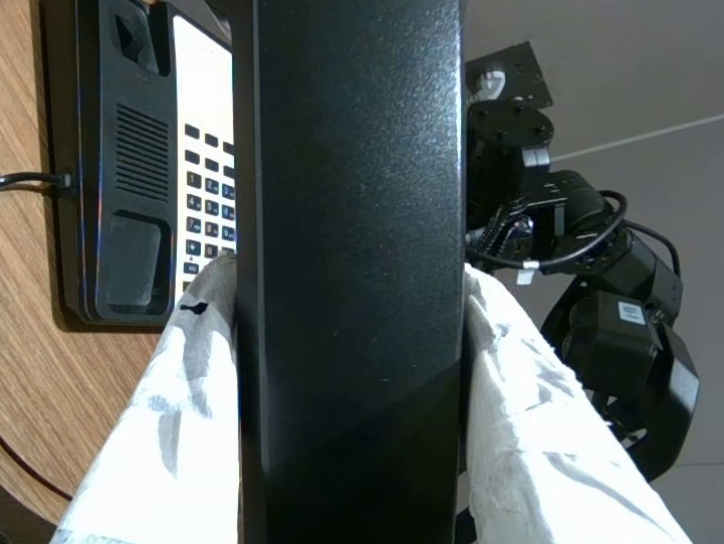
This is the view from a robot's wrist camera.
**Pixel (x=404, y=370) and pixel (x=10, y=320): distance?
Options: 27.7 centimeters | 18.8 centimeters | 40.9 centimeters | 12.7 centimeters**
27.7 centimeters

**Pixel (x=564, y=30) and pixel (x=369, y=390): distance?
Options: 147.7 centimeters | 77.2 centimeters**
77.2 centimeters

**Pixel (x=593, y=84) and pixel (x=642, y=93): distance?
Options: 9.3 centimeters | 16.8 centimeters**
9.3 centimeters

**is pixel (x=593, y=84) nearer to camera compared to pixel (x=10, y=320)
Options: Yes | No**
No

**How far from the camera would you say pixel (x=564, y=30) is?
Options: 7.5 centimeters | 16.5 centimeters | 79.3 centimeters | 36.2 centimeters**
79.3 centimeters

